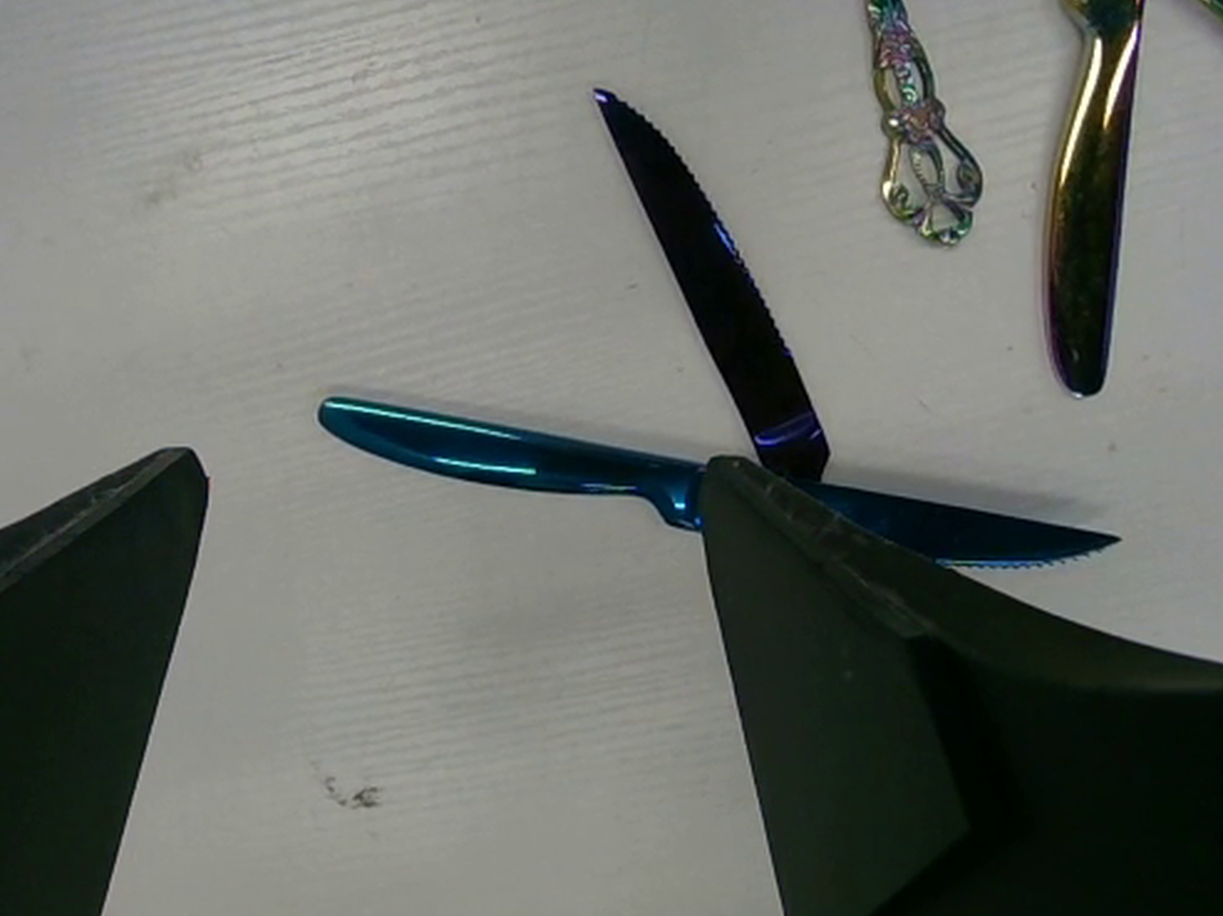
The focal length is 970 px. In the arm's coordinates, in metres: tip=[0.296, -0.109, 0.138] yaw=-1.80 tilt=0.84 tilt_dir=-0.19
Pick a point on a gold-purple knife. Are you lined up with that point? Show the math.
Gold-purple knife: at (1100, 75)
Where the gripper would land, going straight down: (491, 405)
Offset right in the picture: about 0.158 m
Offset up in the picture: about 0.087 m
Picture right, in the arm's axes = (cos(yaw), sin(yaw)) = (cos(-1.80), sin(-1.80)) = (-0.227, -0.974)
Picture up, in the arm's axes = (-sin(yaw), cos(yaw)) = (0.974, -0.227)
Move = offset right * picture right + offset up * picture up = 0.158 * (-0.227, -0.974) + 0.087 * (0.974, -0.227) = (0.049, -0.174) m
Target = tip + move = (0.296, -0.109) + (0.049, -0.174) = (0.345, -0.283) m
Length of the move = sqrt(0.049^2 + (-0.174)^2) = 0.181 m
Lined up (within 0.02 m)? 0.181 >= 0.02, so no
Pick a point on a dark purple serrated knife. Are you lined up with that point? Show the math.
Dark purple serrated knife: at (708, 274)
Where the gripper would land, going straight down: (491, 405)
Offset right in the picture: about 0.058 m
Offset up in the picture: about 0.036 m
Picture right, in the arm's axes = (cos(yaw), sin(yaw)) = (cos(-1.80), sin(-1.80)) = (-0.227, -0.974)
Picture up, in the arm's axes = (-sin(yaw), cos(yaw)) = (0.974, -0.227)
Move = offset right * picture right + offset up * picture up = 0.058 * (-0.227, -0.974) + 0.036 * (0.974, -0.227) = (0.022, -0.065) m
Target = tip + move = (0.296, -0.109) + (0.022, -0.065) = (0.318, -0.174) m
Length of the move = sqrt(0.022^2 + (-0.065)^2) = 0.069 m
Lined up (within 0.02 m)? 0.069 >= 0.02, so no
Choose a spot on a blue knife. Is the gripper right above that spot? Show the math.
Blue knife: at (522, 453)
Where the gripper would land, going straight down: (491, 405)
Offset right in the picture: about 0.008 m
Offset up in the picture: about -0.013 m
Picture right, in the arm's axes = (cos(yaw), sin(yaw)) = (cos(-1.80), sin(-1.80)) = (-0.227, -0.974)
Picture up, in the arm's axes = (-sin(yaw), cos(yaw)) = (0.974, -0.227)
Move = offset right * picture right + offset up * picture up = 0.008 * (-0.227, -0.974) + (-0.013) * (0.974, -0.227) = (-0.014, -0.005) m
Target = tip + move = (0.296, -0.109) + (-0.014, -0.005) = (0.282, -0.114) m
Length of the move = sqrt((-0.014)^2 + (-0.005)^2) = 0.015 m
Lined up (within 0.02 m)? 0.015 < 0.02, so yes
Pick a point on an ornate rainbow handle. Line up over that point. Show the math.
Ornate rainbow handle: at (911, 125)
Where the gripper would land, going straight down: (491, 405)
Offset right in the picture: about 0.112 m
Offset up in the picture: about 0.075 m
Picture right, in the arm's axes = (cos(yaw), sin(yaw)) = (cos(-1.80), sin(-1.80)) = (-0.227, -0.974)
Picture up, in the arm's axes = (-sin(yaw), cos(yaw)) = (0.974, -0.227)
Move = offset right * picture right + offset up * picture up = 0.112 * (-0.227, -0.974) + 0.075 * (0.974, -0.227) = (0.048, -0.126) m
Target = tip + move = (0.296, -0.109) + (0.048, -0.126) = (0.344, -0.235) m
Length of the move = sqrt(0.048^2 + (-0.126)^2) = 0.135 m
Lined up before moving (within 0.02 m)? 0.135 >= 0.02, so no
